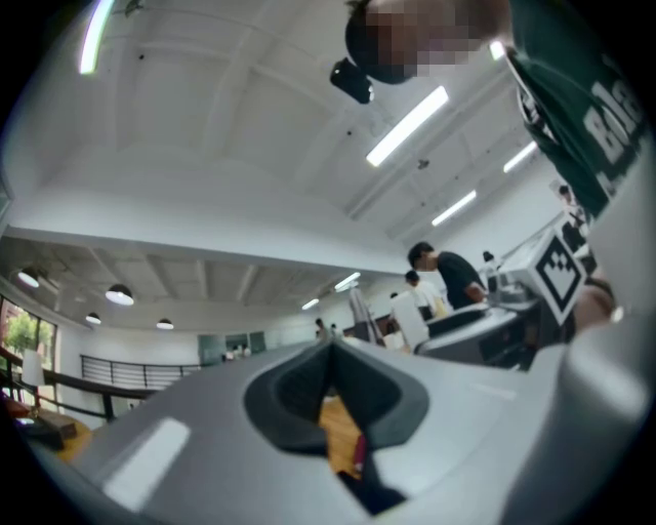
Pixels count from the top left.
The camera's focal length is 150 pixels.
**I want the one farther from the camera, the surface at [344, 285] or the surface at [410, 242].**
the surface at [344, 285]

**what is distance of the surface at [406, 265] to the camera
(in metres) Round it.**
4.0m

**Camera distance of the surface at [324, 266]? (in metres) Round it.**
2.1m

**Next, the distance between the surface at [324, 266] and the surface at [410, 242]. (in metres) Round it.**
3.8m

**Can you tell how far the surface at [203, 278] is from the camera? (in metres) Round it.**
3.8m

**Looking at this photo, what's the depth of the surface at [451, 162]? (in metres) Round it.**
2.4m

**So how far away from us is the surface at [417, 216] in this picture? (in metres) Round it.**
3.6m

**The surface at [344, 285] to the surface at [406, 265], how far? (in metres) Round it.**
2.3m

